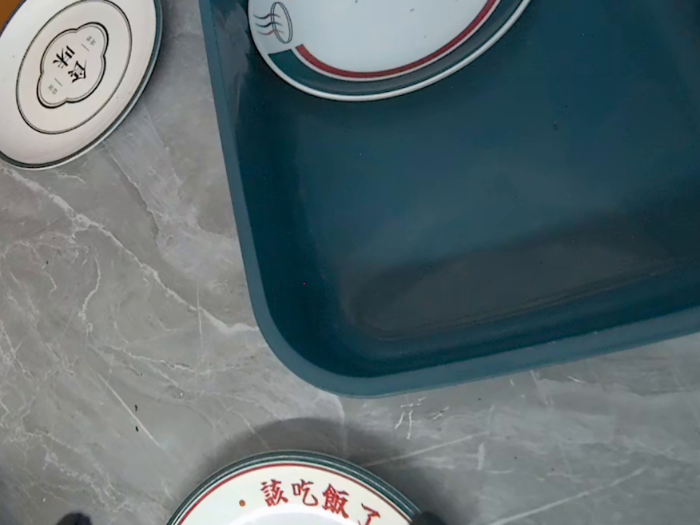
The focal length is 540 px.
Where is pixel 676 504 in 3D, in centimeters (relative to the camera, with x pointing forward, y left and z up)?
(26.1, -13.2, -9.4)

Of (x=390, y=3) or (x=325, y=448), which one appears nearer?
(x=325, y=448)

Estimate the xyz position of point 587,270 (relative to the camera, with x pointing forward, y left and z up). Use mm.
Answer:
(283, -108, -3)

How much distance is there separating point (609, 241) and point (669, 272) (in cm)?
2.6

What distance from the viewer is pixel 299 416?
11.90 inches

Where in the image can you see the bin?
[578, 350]

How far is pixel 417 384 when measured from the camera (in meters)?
0.220

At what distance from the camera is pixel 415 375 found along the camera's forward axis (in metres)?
0.221

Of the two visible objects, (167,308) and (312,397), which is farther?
(167,308)

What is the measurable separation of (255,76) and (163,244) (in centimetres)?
12.0

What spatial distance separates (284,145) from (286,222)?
53 millimetres

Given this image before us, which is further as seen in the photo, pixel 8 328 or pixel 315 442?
pixel 8 328

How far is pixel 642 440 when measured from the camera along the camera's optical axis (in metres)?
0.269

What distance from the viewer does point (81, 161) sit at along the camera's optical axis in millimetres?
383

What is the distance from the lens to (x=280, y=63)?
0.329m

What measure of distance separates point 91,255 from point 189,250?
82mm

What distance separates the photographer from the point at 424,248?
301 millimetres

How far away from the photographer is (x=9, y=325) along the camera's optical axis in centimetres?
36.2
